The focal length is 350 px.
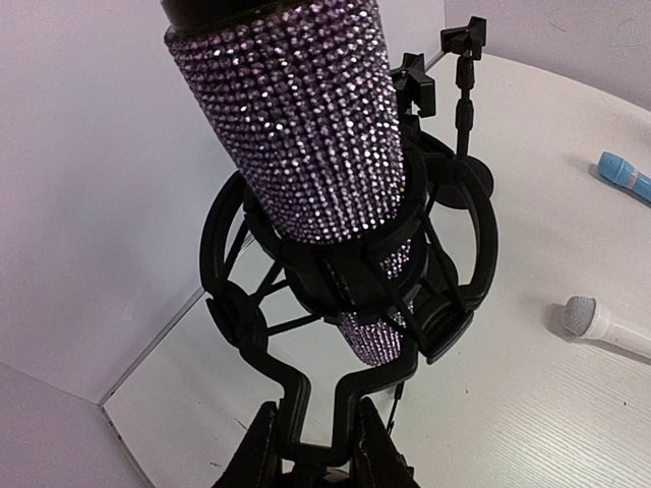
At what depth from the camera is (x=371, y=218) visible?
0.250ft

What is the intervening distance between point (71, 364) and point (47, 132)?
1.022 ft

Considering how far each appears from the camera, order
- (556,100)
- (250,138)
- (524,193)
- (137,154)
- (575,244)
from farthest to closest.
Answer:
(556,100) > (524,193) > (575,244) > (137,154) > (250,138)

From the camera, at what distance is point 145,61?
0.318 m

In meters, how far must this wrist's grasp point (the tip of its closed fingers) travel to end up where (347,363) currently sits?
0.313

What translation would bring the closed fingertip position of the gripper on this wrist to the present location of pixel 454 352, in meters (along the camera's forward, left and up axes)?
(0.271, -0.160, -0.079)

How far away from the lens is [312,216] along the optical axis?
7.3 centimetres

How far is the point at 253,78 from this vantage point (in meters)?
0.052

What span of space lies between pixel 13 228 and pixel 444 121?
69.1cm

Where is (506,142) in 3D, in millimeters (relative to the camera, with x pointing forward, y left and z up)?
(538, -338, 170)

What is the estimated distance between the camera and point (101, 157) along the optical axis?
32.7 cm

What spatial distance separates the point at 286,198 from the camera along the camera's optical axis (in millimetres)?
71

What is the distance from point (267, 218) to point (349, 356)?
0.346 meters

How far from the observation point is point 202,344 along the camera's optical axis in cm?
44.9

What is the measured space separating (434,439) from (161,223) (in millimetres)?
422

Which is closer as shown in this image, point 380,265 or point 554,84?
point 380,265

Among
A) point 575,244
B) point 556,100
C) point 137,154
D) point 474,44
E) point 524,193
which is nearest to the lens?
point 474,44

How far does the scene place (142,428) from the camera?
38.7 cm

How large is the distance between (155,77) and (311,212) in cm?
36.6

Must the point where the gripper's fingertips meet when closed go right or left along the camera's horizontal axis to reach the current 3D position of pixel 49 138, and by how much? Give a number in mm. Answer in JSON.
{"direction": "left", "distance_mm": 272}

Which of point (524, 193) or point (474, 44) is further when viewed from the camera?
point (524, 193)

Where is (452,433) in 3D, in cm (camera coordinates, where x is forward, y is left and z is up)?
(31.1, -14.5, -20.9)

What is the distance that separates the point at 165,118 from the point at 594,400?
60.5 cm

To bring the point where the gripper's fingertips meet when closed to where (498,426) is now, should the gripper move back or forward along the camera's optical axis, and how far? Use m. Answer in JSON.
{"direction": "forward", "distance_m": 0.207}

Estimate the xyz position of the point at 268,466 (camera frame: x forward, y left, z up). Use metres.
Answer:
(0.065, 0.011, -0.050)

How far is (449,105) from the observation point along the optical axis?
2.074 ft

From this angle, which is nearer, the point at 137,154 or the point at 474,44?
the point at 474,44
